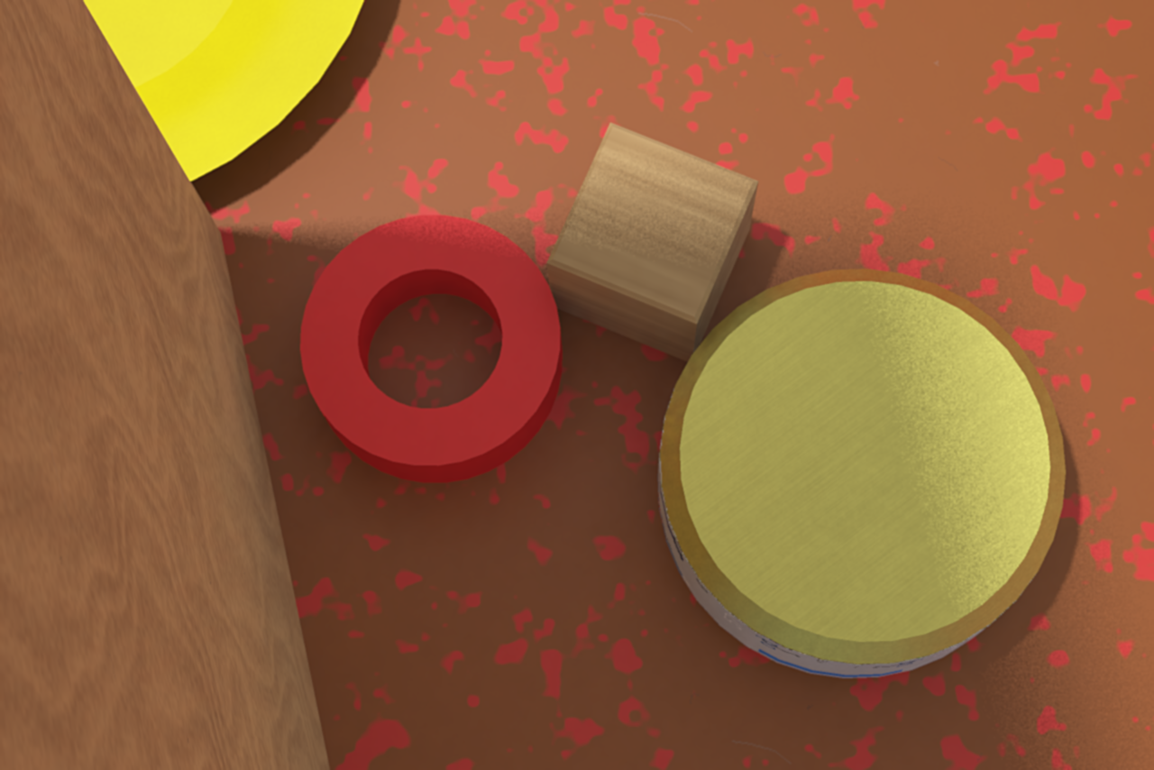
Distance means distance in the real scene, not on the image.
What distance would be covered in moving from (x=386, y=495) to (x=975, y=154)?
0.158 metres

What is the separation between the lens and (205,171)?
0.467 meters

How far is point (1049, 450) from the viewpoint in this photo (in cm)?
43.1

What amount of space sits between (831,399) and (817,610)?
1.76 inches

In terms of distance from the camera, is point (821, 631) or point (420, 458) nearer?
point (821, 631)

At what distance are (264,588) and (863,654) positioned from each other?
0.122 m

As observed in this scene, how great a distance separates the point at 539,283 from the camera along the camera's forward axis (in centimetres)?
45.9

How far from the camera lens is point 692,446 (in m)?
0.432

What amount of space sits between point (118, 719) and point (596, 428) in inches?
8.88

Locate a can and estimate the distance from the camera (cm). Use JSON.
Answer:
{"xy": [859, 472], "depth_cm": 43.0}

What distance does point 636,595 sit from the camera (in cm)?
46.0

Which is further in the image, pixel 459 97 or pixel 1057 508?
pixel 459 97

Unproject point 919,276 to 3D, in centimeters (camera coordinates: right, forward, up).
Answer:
(7.9, 47.7, 2.5)

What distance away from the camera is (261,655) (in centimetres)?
39.0

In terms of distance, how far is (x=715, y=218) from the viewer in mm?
445

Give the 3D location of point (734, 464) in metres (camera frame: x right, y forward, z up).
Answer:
(0.033, 0.431, -0.017)

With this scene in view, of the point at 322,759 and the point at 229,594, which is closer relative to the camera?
the point at 229,594

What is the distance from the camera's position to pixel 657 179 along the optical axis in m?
0.447
